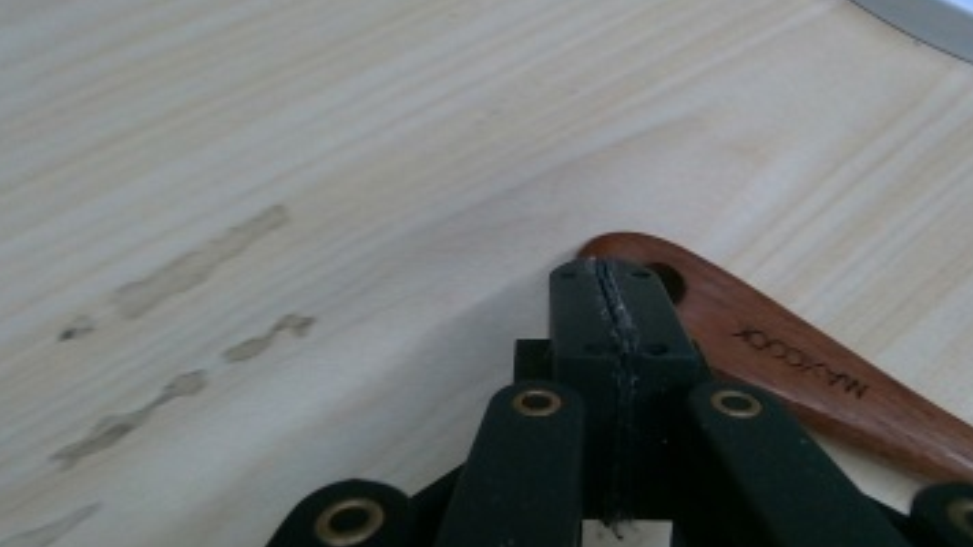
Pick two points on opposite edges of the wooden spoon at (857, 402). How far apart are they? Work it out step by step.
Real size: about 1.5 cm
Opposite edges: (838, 439), (876, 369)
Size in pixels = sqrt((876 - 838)^2 + (439 - 369)^2) = 80 px
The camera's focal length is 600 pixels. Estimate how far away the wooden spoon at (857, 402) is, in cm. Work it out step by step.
Depth = focal length * real size / size in pixels = 600 * 1.5 / 80 = 11.2 cm
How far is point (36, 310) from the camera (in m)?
0.12
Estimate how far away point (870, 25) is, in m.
0.16
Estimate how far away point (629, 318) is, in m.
0.09
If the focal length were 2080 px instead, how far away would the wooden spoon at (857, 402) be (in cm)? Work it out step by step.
Depth = focal length * real size / size in pixels = 2080 * 1.5 / 80 = 39.0 cm
